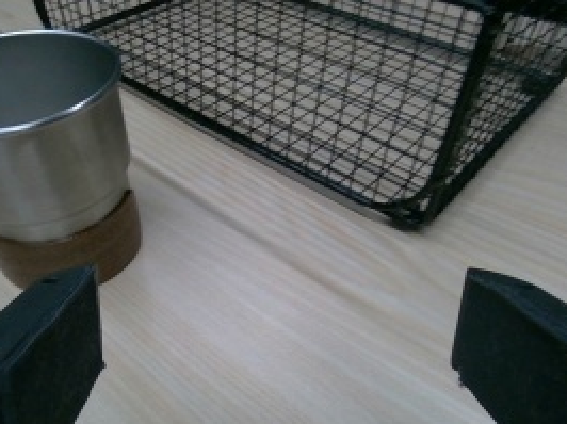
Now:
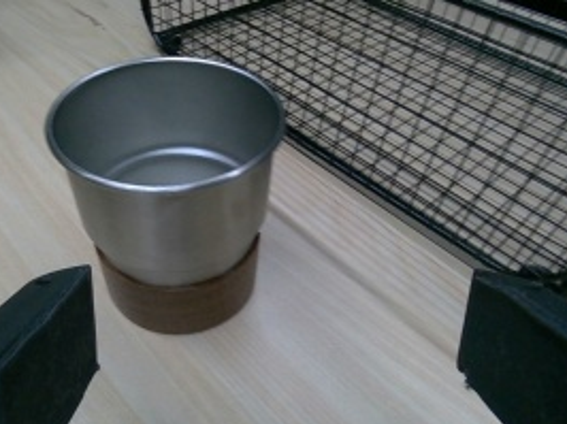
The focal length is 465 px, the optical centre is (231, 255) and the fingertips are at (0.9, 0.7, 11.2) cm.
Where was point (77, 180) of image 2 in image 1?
out of view
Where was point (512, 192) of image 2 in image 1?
[386, 139]
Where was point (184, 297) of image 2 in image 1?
[58, 251]
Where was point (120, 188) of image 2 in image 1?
out of view
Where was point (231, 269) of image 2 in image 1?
[102, 220]
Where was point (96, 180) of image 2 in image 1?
out of view
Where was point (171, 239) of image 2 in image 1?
[25, 187]
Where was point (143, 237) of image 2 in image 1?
[4, 189]
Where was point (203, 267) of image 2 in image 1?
[68, 217]
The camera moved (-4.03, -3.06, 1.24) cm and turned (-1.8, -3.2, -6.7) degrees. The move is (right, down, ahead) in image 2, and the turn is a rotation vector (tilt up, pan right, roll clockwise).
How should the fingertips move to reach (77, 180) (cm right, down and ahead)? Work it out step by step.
Same point in image 1: out of view, so can't triangulate
Estimated depth ≈ 13.5 cm
Right of the camera = (x − centre x) × depth ÷ focal length = (77 − 231) × 13.5 ÷ 465 = -4.5 cm
Down from the camera = (y − centre y) × depth ÷ focal length = (180 − 255) × 13.5 ÷ 465 = -2.2 cm
From the fingertips = (right, down, depth) − fingertips = (-4.5, -2.2, 13.5) − (0.9, 0.7, 11.2) = (-5.4, -2.9, 2.3) cm
If I closed now, would that point be between the fingertips? no
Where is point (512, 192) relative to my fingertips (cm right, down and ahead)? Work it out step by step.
Same point in image 1: (386, 139)
Lens distortion: small
Without the rotation = (386, 139) rotated by (1.8, 3.2, 6.7) degrees = (431, 142)
Disparity in x = 431 − 512 = -81 px
Pixels from centre = 431 − 231 = 200 px
Depth = (focal length × move right − pixels from centre × move ahead) ÷ disparity = (465 × (-4.03) − 200 × 1.24) ÷ (-81) = (-1873.95 − 248) ÷ (-81) = -2121.95 ÷ (-81) = 26.2 cm
Right of the camera ≈ 16.0 cm
Down from the camera ≈ -3.6 cm
From the fingertips = (right, down, depth) − fingertips = (16.0, -3.6, 26.2) − (0.9, 0.7, 11.2) = (15.1, -4.3, 15.0) cm
If I closed now, would that point be between the fingertips? no
